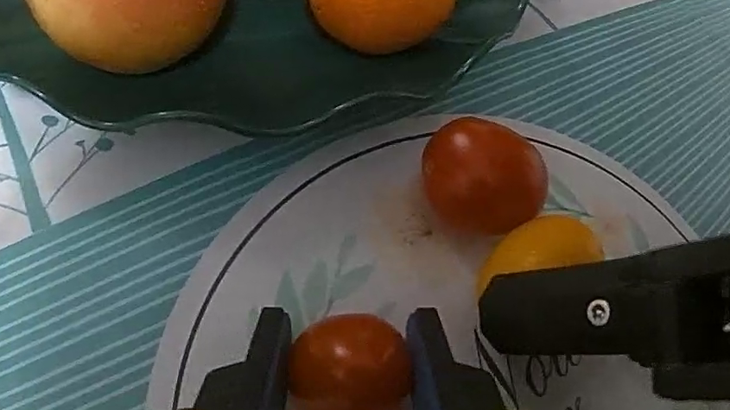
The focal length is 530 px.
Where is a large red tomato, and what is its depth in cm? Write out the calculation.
Position in the image: (484, 177)
Edges: (485, 119), (485, 233)
Size in the image = 233 − 119 = 114 px
Physical size ≈ 3.1 cm
Depth = focal length × physical size / size in the image = 530 × 3.1 / 114 = 14.4 cm
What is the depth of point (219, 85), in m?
0.15
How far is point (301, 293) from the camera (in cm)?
13.6
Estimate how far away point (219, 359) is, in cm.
12.3
